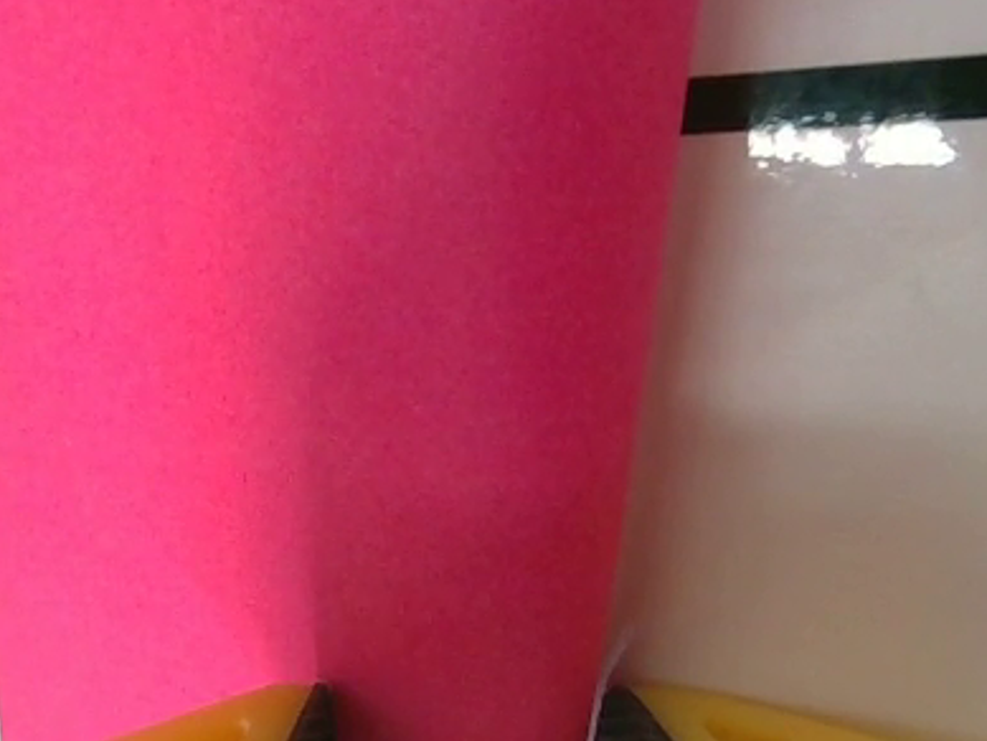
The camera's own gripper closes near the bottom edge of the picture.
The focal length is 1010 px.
**Tell me the along-axis distance from the gripper's tips to the pink sheet seen at <310, 31>. (in centimetres) Just the number.**
1.2

**Move the jaws to point at the pink sheet seen at <310, 31>: how far each way (centimetres)? Just the number. Use signs: + is left and down.**
+1.3, -6.1

